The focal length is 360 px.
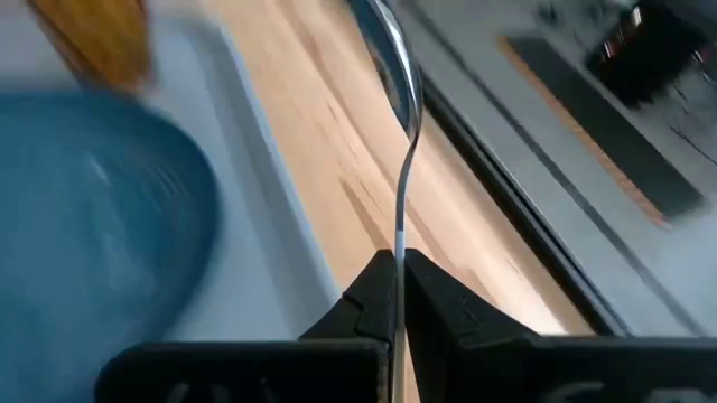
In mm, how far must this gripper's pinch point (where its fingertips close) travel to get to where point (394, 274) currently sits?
23

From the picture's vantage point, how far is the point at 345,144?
35.0 cm

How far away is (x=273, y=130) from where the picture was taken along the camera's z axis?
0.338 metres

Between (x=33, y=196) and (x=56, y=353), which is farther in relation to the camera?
(x=33, y=196)

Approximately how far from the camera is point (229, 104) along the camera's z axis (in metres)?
0.333

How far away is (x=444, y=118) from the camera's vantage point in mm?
397

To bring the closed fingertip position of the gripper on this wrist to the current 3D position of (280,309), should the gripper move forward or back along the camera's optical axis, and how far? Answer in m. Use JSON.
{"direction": "forward", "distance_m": 0.141}

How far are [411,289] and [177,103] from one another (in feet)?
1.038

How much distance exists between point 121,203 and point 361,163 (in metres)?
0.193

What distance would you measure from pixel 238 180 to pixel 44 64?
0.656 feet

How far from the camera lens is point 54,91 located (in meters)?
0.245

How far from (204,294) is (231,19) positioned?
321 mm

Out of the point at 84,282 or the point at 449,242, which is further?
the point at 449,242

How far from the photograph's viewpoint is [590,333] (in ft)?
0.990

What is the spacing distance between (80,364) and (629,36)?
2.869 metres

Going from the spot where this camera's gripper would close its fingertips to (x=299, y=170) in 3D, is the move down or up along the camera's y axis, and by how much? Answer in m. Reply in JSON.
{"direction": "up", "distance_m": 0.046}

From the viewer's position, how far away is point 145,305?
0.222 meters

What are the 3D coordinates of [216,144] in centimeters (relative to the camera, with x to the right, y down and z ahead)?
(-12.8, -4.8, 30.9)

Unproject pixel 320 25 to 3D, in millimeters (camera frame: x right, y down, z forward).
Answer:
(-57, -218, 447)

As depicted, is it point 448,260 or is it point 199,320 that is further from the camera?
point 448,260

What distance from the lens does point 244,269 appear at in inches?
10.19

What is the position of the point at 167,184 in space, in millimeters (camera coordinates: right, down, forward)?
(-144, -13, 260)

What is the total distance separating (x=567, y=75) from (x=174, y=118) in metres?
2.483

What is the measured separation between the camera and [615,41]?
2264 millimetres

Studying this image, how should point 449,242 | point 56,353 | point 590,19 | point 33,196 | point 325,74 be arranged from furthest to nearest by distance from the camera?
point 590,19 → point 325,74 → point 449,242 → point 33,196 → point 56,353

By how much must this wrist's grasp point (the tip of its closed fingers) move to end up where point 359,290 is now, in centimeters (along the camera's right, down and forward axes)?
(-1.2, 0.0, -3.3)

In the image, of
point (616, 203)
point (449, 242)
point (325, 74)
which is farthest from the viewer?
point (616, 203)
